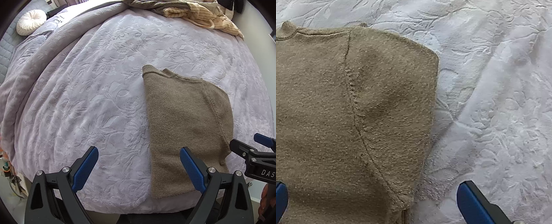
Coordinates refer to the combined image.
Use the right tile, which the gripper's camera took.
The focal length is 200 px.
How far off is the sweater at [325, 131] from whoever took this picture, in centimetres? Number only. 17.4
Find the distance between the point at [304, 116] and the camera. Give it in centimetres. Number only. 17.5
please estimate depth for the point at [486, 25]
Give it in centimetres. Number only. 27.0
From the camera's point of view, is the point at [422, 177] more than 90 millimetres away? Yes.
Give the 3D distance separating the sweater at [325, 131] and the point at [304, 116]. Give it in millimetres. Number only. 28
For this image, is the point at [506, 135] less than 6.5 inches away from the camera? No.
